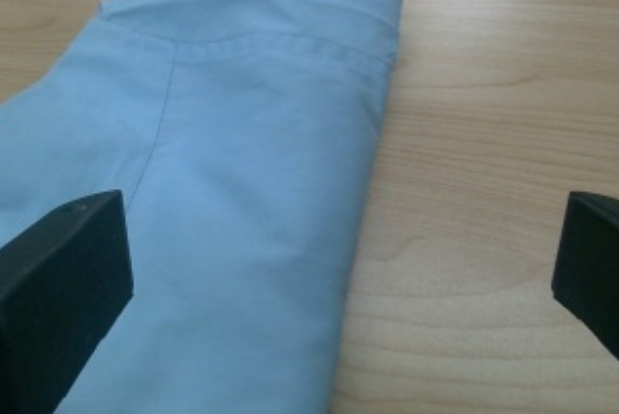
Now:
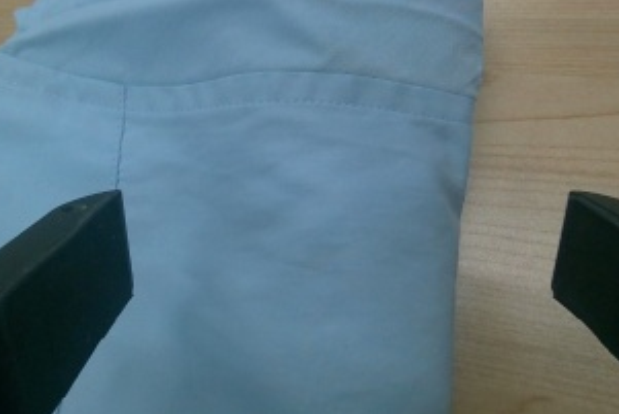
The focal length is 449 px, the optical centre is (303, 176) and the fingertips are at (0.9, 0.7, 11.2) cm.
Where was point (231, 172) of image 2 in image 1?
[239, 90]
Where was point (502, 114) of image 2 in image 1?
[412, 83]
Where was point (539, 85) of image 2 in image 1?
[436, 68]
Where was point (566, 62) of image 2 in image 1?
[454, 57]
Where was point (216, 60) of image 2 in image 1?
[235, 28]
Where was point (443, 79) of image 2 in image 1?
[370, 50]
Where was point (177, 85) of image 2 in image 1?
[209, 43]
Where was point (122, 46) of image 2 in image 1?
[176, 18]
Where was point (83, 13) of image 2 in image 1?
out of view
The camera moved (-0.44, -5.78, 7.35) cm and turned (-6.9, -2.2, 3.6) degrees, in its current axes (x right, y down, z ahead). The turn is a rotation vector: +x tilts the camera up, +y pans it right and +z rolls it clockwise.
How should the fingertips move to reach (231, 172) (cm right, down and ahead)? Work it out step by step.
In image 1: (239, 90)
Lens distortion: small
Without the rotation = (239, 90) rotated by (6.9, 2.2, -3.6) degrees = (248, 37)
Shift in y = 37 - 172 = -135 px
Pixels from centre = 37 - 176 = -139 px
Depth = (focal length * move down - pixels from centre * move ahead) / shift = (449 * (-5.78) - (-139) * 7.35) / (-135) = (-2595.22 - (-1021.65)) / (-135) = -1573.57 / (-135) = 11.7 cm
Right of the camera = (x - centre x) * depth / focal length = (231 - 303) * 11.7 / 449 = -1.9 cm
Down from the camera = (y - centre y) * depth / focal length = (172 - 176) * 11.7 / 449 = -0.1 cm
From the fingertips = (right, down, depth) - fingertips = (-1.9, -0.1, 11.7) - (0.9, 0.7, 11.2) = (-2.8, -0.8, 0.5) cm
Is that point where the fingertips would close? maybe
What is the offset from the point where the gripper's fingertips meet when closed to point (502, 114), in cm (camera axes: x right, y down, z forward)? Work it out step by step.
In image 1: (412, 83)
Lens distortion: small
Without the rotation = (412, 83) rotated by (6.9, 2.2, -3.6) degrees = (426, 16)
Shift in y = 16 - 114 = -98 px
Pixels from centre = 16 - 176 = -160 px
Depth = (focal length * move down - pixels from centre * move ahead) / shift = (449 * (-5.78) - (-160) * 7.35) / (-98) = (-2595.22 - (-1176)) / (-98) = -1419.22 / (-98) = 14.5 cm
Right of the camera = (x - centre x) * depth / focal length = (502 - 303) * 14.5 / 449 = 6.4 cm
Down from the camera = (y - centre y) * depth / focal length = (114 - 176) * 14.5 / 449 = -2.0 cm
From the fingertips = (right, down, depth) - fingertips = (6.4, -2.0, 14.5) - (0.9, 0.7, 11.2) = (5.5, -2.7, 3.3) cm
Is that point where the fingertips would close? no
